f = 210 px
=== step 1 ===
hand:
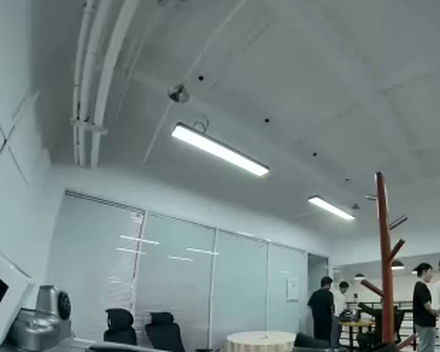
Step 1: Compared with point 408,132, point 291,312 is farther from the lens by 1.0 metres.
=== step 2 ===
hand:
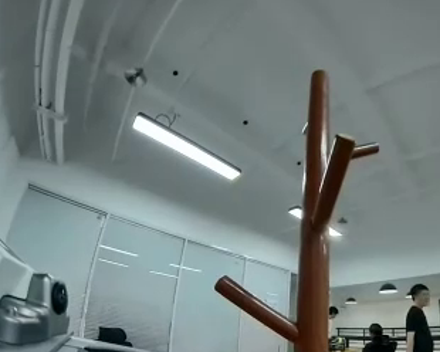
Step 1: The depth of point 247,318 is 3.1 metres.
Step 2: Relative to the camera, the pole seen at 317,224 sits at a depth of 0.2 metres.
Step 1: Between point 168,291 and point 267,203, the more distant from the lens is point 267,203.
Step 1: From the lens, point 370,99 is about 2.4 metres away.
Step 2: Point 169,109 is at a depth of 3.1 metres.
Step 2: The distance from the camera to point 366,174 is 3.0 metres.
